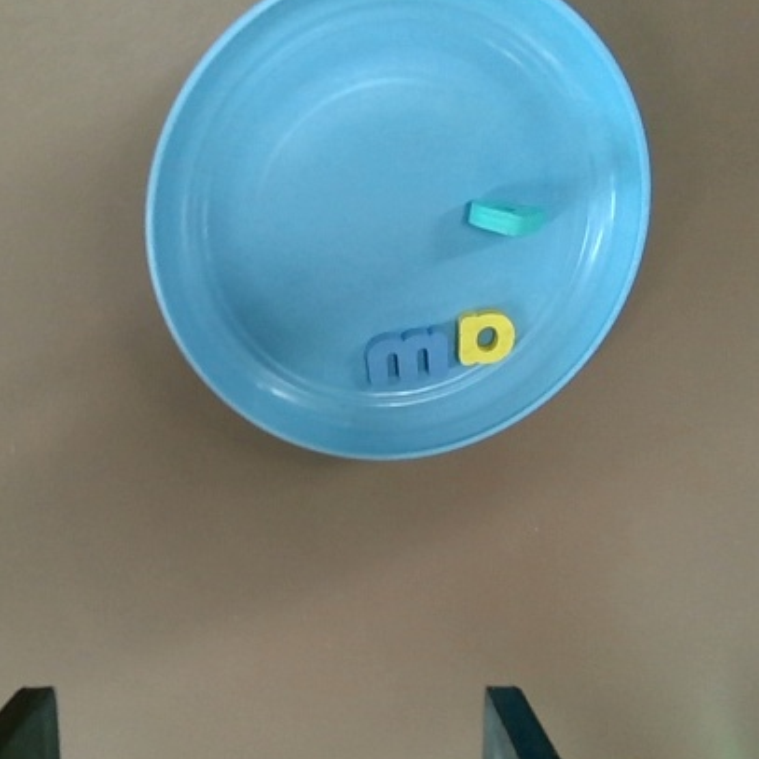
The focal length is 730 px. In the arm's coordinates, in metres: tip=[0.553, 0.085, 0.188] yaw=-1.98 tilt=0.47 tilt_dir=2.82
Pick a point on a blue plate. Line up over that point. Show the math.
Blue plate: at (377, 114)
Spot straight below the gripper: (273, 359)
Offset right in the picture: about 0.045 m
Offset up in the picture: about 0.096 m
Picture right, in the arm's axes = (cos(yaw), sin(yaw)) = (cos(-1.98), sin(-1.98)) = (-0.398, -0.917)
Picture up, in the arm's axes = (-sin(yaw), cos(yaw)) = (0.917, -0.398)
Move = offset right * picture right + offset up * picture up = 0.045 * (-0.398, -0.917) + 0.096 * (0.917, -0.398) = (0.070, -0.079) m
Target = tip + move = (0.553, 0.085) + (0.070, -0.079) = (0.623, 0.006) m
Length of the move = sqrt(0.070^2 + (-0.079)^2) = 0.106 m
Already lined up (within 0.02 m)? 0.106 >= 0.02, so no
